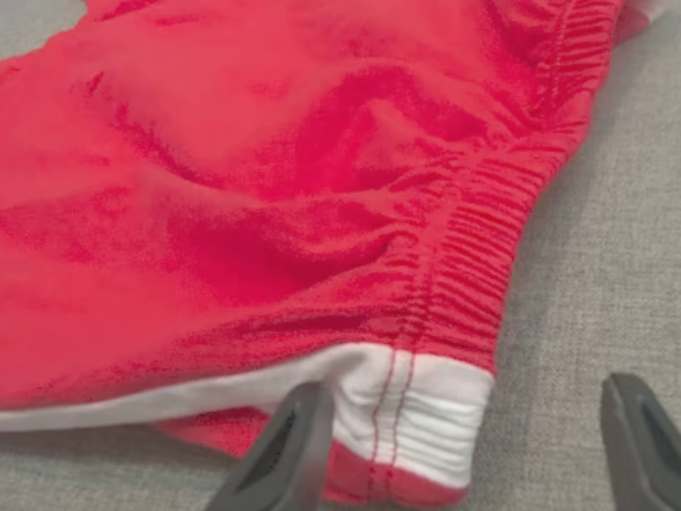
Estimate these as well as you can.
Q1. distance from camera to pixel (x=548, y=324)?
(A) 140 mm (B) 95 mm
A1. (A) 140 mm

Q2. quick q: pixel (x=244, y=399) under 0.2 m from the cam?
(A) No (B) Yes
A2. (B) Yes

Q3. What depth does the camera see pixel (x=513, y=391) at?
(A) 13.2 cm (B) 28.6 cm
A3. (A) 13.2 cm

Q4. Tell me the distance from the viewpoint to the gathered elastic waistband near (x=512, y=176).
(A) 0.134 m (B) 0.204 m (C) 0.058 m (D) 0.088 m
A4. (A) 0.134 m

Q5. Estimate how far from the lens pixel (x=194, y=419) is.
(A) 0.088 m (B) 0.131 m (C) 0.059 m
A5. (B) 0.131 m

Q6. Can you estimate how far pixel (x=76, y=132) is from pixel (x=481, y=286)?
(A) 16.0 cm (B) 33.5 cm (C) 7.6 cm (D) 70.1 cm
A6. (A) 16.0 cm

